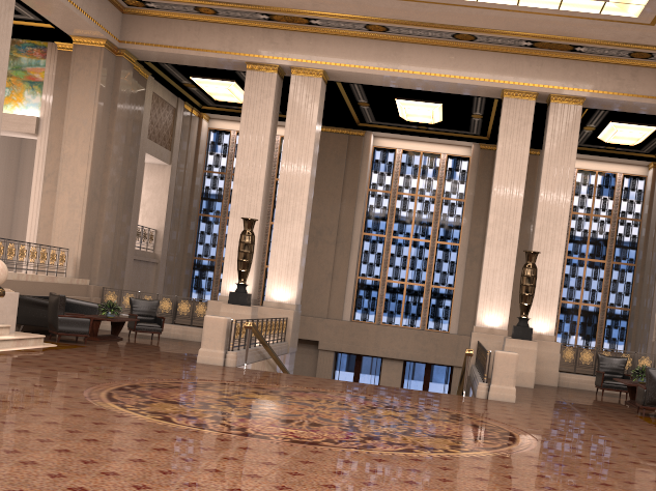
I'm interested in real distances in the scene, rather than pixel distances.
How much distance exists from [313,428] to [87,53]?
13910 millimetres

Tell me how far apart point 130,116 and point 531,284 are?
10480mm

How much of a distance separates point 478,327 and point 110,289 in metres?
8.88

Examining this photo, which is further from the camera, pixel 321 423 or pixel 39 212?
pixel 39 212

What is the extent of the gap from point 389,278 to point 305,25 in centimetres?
938

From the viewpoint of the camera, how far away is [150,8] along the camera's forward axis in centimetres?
2110

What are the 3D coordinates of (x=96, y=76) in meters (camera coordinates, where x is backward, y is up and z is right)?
(-20.75, 3.67, -5.02)

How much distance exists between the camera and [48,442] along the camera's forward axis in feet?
23.1

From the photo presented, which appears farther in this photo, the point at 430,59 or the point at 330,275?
the point at 330,275

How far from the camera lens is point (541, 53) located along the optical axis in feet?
65.7

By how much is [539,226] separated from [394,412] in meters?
9.62

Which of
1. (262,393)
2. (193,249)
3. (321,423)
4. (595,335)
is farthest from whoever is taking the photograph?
(193,249)

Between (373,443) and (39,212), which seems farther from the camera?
(39,212)

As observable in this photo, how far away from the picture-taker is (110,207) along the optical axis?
70.6 feet

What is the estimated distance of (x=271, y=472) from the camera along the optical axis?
22.3 ft

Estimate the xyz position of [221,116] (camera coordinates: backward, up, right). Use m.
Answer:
(-28.22, 3.85, -3.18)

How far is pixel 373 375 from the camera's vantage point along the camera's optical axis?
2706 centimetres

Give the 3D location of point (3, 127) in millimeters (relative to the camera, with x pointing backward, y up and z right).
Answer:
(-21609, 2629, -7330)

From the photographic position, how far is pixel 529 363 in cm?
1819

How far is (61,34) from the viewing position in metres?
20.9

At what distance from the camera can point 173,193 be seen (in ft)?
87.0

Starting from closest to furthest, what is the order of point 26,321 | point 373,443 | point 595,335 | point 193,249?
point 373,443 < point 26,321 < point 595,335 < point 193,249

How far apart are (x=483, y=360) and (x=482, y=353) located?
88cm
